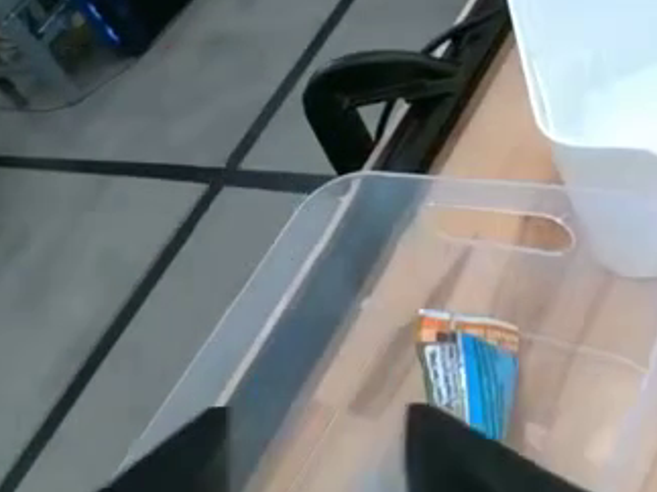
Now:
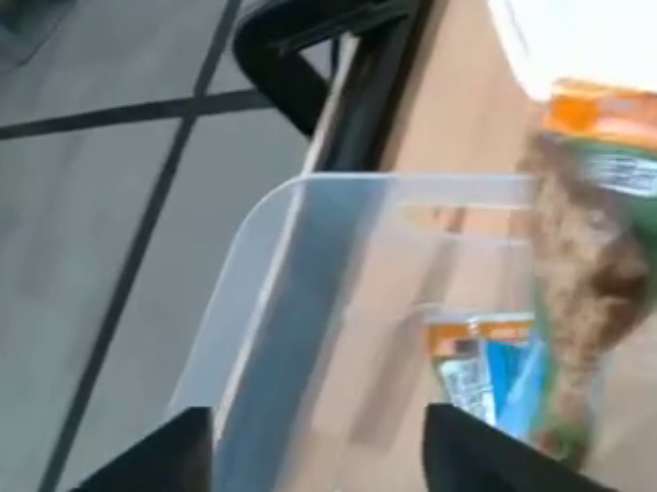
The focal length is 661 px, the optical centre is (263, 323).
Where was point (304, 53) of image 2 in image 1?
[360, 110]
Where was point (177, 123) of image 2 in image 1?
[204, 188]
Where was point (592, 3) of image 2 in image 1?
[598, 110]
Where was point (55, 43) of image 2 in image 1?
[105, 94]
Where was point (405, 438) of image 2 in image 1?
[393, 410]
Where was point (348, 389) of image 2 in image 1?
[352, 368]
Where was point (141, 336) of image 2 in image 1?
[124, 375]
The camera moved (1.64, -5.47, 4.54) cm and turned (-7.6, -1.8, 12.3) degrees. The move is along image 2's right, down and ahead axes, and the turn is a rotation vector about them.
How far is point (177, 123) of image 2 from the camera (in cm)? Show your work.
Same point in image 1: (204, 188)
Lens distortion: small
Without the rotation = (204, 188) rotated by (7.6, 1.8, -12.3) degrees = (185, 109)
Shift in y = 109 − 123 = -14 px
Pixels from centre = 109 − 323 = -214 px
Depth = (focal length × move down − pixels from centre × move ahead) / shift = (661 × (-5.47) − (-214) × 4.54) / (-14) = (-3615.67 − (-971.56)) / (-14) = -2644.11 / (-14) = 188.9 cm
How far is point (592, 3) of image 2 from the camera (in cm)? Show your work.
Same point in image 1: (598, 110)
Lens distortion: small
Without the rotation = (598, 110) rotated by (7.6, 1.8, -12.3) degrees = (579, -72)
Shift in y = -72 − 3 = -75 px
Pixels from centre = -72 − 323 = -395 px
Depth = (focal length × move down − pixels from centre × move ahead) / shift = (661 × (-5.47) − (-395) × 4.54) / (-75) = (-3615.67 − (-1793.3)) / (-75) = -1822.37 / (-75) = 24.3 cm
